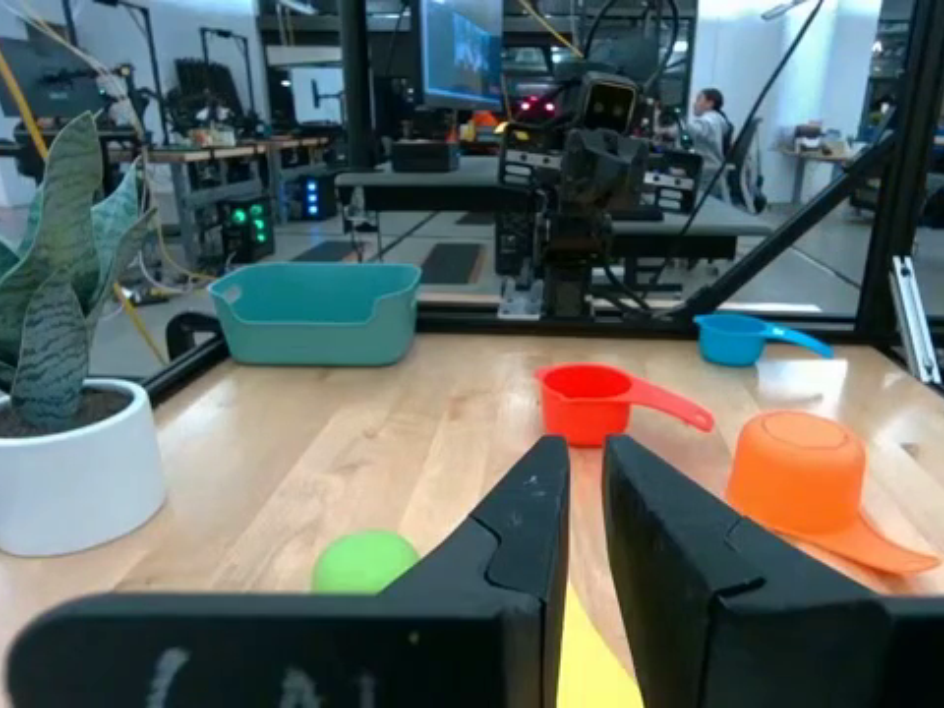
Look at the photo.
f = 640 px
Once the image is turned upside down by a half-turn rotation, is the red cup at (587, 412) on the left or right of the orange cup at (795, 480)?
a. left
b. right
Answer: b
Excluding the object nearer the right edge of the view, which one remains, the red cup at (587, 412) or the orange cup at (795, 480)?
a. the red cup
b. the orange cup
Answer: a
